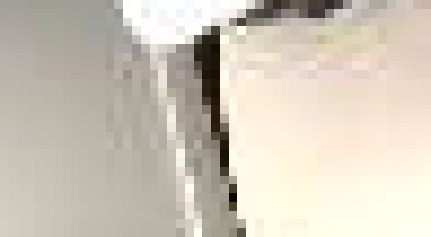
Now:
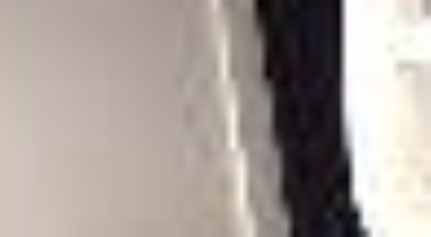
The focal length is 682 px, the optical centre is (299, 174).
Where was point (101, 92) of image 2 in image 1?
[54, 167]
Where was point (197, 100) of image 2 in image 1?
[145, 171]
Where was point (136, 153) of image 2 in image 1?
[91, 222]
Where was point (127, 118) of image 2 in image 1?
[81, 191]
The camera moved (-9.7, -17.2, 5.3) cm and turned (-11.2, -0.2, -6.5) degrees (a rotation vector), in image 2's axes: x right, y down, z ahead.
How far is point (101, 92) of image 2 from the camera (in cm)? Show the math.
Match in image 1: (54, 167)
Lens distortion: too large to triangulate
Depth ≈ 124.6 cm
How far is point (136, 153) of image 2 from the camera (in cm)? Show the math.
Match in image 1: (91, 222)
Lens distortion: too large to triangulate
Depth ≈ 127.7 cm
